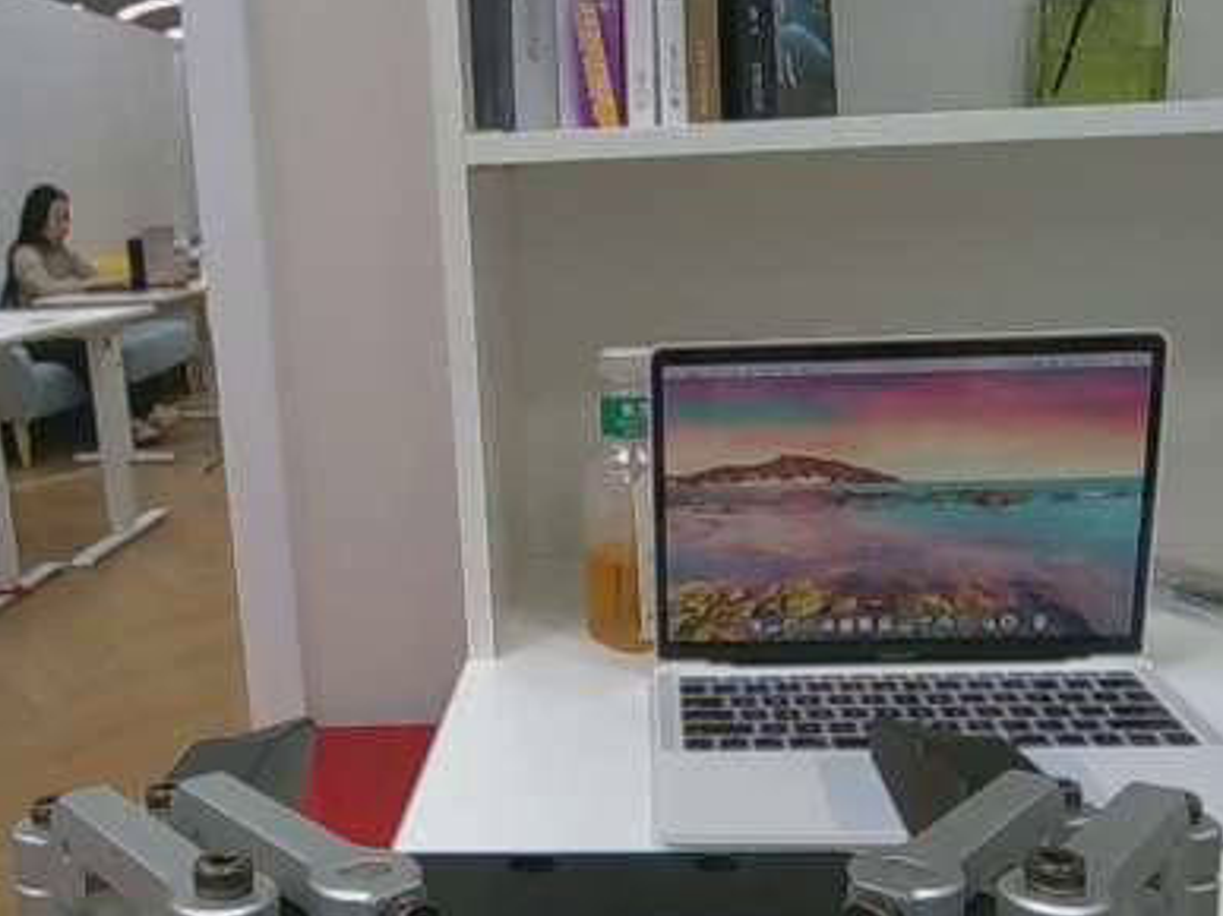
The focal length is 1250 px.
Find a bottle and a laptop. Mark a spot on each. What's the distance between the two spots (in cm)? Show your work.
Bottle: pixel (1120, 30), depth: about 12.3 cm
Laptop: pixel (902, 529), depth: about 11.0 cm
Gap across the image: about 5.5 cm
Depth gap = 12.3 - 11.0 = 1.3 cm
Distance = sqrt(gap across the image^2 + depth gap^2) = sqrt(5.5^2 + 1.3^2) = 5.7 cm
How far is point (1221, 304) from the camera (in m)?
0.13
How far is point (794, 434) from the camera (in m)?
0.11
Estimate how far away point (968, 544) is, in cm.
10.9
